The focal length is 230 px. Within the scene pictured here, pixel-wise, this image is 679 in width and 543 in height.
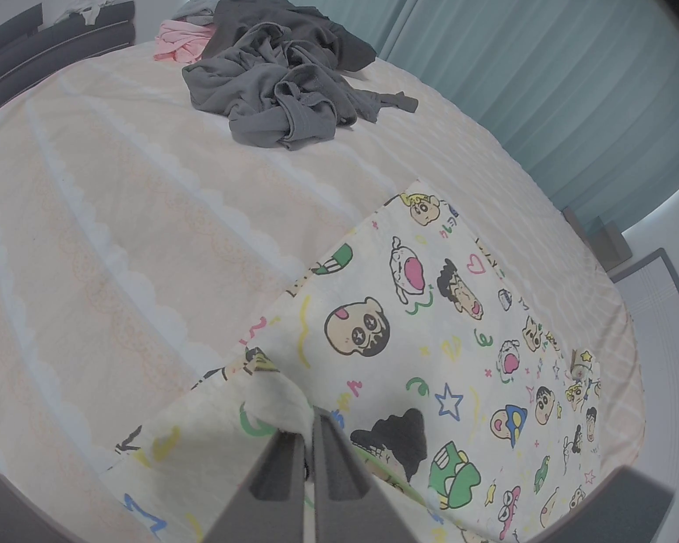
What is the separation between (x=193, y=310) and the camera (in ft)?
0.357

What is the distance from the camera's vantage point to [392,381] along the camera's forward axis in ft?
0.426

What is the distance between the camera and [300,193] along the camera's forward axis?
182 mm

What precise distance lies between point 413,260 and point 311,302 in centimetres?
10.4

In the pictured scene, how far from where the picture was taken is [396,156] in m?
0.287

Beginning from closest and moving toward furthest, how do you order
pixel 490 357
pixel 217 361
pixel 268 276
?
1. pixel 217 361
2. pixel 268 276
3. pixel 490 357

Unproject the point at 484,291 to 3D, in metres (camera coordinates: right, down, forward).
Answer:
(0.149, 0.018, 0.214)

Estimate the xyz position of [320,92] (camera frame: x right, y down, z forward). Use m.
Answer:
(-0.016, -0.202, 0.221)

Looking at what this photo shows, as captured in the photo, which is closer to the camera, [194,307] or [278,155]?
[194,307]

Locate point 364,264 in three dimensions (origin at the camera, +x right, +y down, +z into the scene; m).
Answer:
(0.019, -0.005, 0.168)

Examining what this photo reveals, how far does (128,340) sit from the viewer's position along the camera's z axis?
8.5 cm

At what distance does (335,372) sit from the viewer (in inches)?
4.59

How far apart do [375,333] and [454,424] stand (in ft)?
0.300

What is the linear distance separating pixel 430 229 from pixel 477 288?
7.5 centimetres

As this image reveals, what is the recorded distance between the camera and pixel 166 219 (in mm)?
126

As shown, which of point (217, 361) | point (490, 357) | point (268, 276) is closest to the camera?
point (217, 361)

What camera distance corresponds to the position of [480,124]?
1.045 m

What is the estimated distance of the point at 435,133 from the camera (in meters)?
0.433

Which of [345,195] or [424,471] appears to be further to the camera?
[345,195]

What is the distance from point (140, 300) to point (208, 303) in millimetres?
41

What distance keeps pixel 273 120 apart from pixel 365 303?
18.0cm

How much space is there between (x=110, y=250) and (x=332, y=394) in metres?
0.161

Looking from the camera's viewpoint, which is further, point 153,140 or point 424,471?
point 153,140
